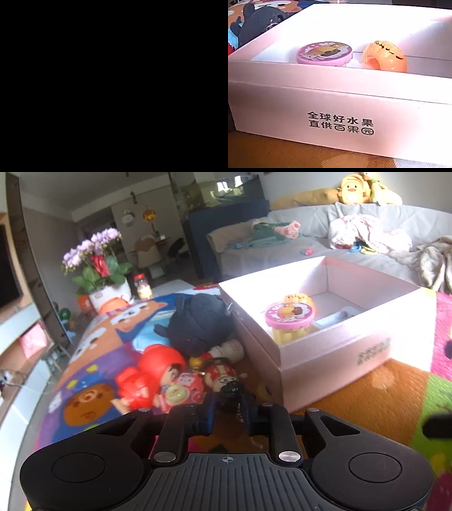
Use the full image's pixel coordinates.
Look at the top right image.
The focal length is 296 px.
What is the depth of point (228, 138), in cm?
24.8
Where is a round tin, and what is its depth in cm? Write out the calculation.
Pixel: (323, 54)
Endpoints: (298, 51), (352, 55)
Apparent span = sqrt((352 - 298)**2 + (55 - 51)**2) = 54 px
True span ~ 5.4 cm
Depth = focal length * true span / apparent span = 296 * 5.4 / 54 = 29.6 cm
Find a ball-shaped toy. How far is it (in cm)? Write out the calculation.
Pixel: (385, 57)
Endpoints: (362, 53), (406, 58)
Apparent span = sqrt((406 - 362)**2 + (58 - 53)**2) = 44 px
True span ~ 5.1 cm
Depth = focal length * true span / apparent span = 296 * 5.1 / 44 = 34.3 cm
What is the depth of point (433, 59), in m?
0.350
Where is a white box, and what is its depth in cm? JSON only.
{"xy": [355, 98], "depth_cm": 19.5}
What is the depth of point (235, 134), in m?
0.251
